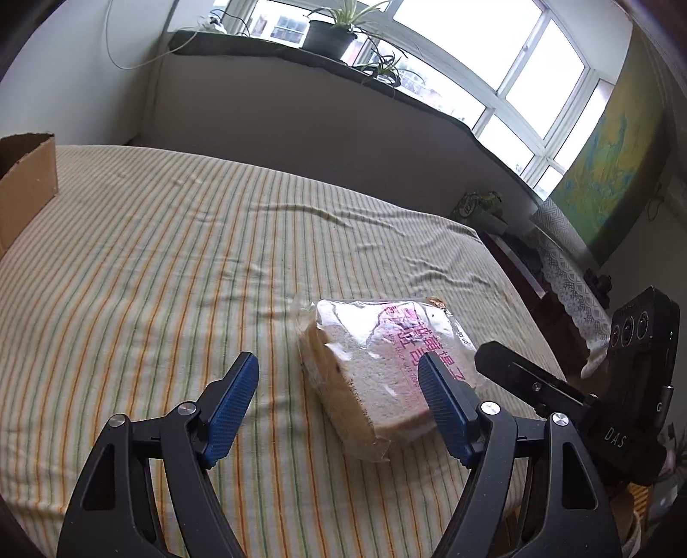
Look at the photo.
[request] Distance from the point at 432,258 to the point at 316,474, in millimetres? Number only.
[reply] 282
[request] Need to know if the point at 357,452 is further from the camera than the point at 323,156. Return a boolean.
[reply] False
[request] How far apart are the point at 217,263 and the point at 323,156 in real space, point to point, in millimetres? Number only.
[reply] 608
